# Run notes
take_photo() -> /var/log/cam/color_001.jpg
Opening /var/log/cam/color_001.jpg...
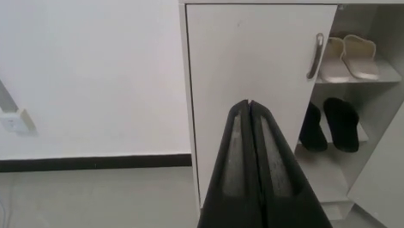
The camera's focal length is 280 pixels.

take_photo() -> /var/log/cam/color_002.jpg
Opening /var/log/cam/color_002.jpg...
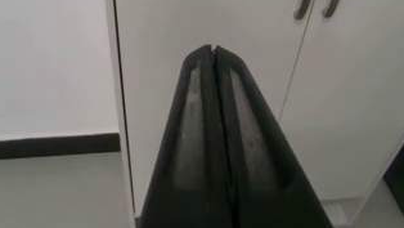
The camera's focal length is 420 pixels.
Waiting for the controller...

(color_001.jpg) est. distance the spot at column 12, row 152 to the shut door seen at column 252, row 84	88.5 centimetres
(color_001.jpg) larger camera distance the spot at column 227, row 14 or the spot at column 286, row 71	the spot at column 286, row 71
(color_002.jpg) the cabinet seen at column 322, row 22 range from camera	49.4 centimetres
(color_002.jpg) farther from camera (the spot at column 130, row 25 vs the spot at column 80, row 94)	the spot at column 80, row 94
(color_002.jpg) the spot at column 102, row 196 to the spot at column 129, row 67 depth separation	46.5 centimetres
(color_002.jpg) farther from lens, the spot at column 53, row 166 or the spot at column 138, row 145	the spot at column 53, row 166
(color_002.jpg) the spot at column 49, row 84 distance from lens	82.7 centimetres
